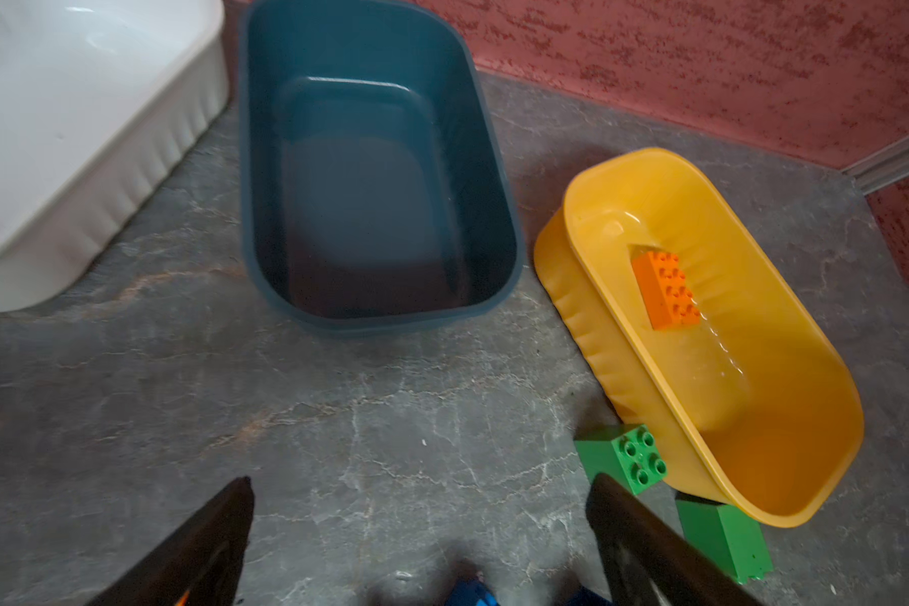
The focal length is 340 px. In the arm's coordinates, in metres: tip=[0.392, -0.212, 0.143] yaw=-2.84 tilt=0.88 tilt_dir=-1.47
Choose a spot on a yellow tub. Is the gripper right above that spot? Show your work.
Yellow tub: pixel (739, 388)
Going straight down, the gripper lands at: (366, 470)
Gap right in the picture ≈ 0.327 m
Gap up in the picture ≈ 0.057 m
Picture right, in the arm's axes = (cos(yaw), sin(yaw)) = (cos(-2.84), sin(-2.84)) = (-0.955, -0.297)
Picture up, in the arm's axes = (-sin(yaw), cos(yaw)) = (0.297, -0.955)
Move = gap right × picture right + gap up × picture up = 0.327 × (-0.955, -0.297) + 0.057 × (0.297, -0.955) = (-0.295, -0.152) m
Goal = tip + move = (0.392, -0.212) + (-0.295, -0.152) = (0.097, -0.364) m
Length of the move = √((-0.295)² + (-0.152)²) = 0.332 m
Lined up (within 0.02 m)? 0.332 ≥ 0.02, so no
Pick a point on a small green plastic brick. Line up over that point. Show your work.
Small green plastic brick: pixel (617, 451)
Going straight down, the gripper lands at: (366, 470)
Gap right in the picture ≈ 0.157 m
Gap up in the picture ≈ 0.009 m
Picture right, in the arm's axes = (cos(yaw), sin(yaw)) = (cos(-2.84), sin(-2.84)) = (-0.955, -0.297)
Picture up, in the arm's axes = (-sin(yaw), cos(yaw)) = (0.297, -0.955)
Move = gap right × picture right + gap up × picture up = 0.157 × (-0.955, -0.297) + 0.009 × (0.297, -0.955) = (-0.147, -0.055) m
Goal = tip + move = (0.392, -0.212) + (-0.147, -0.055) = (0.245, -0.267) m
Length of the move = √((-0.147)² + (-0.055)²) = 0.157 m
Lined up already (within 0.02 m)? 0.157 ≥ 0.02, so no
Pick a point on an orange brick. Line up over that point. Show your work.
Orange brick: pixel (671, 310)
Going straight down, the gripper lands at: (366, 470)
Gap right in the picture ≈ 0.252 m
Gap up in the picture ≈ 0.113 m
Picture right, in the arm's axes = (cos(yaw), sin(yaw)) = (cos(-2.84), sin(-2.84)) = (-0.955, -0.297)
Picture up, in the arm's axes = (-sin(yaw), cos(yaw)) = (0.297, -0.955)
Move = gap right × picture right + gap up × picture up = 0.252 × (-0.955, -0.297) + 0.113 × (0.297, -0.955) = (-0.207, -0.183) m
Goal = tip + move = (0.392, -0.212) + (-0.207, -0.183) = (0.185, -0.395) m
Length of the move = √((-0.207)² + (-0.183)²) = 0.276 m
Lined up already (within 0.02 m)? 0.276 ≥ 0.02, so no
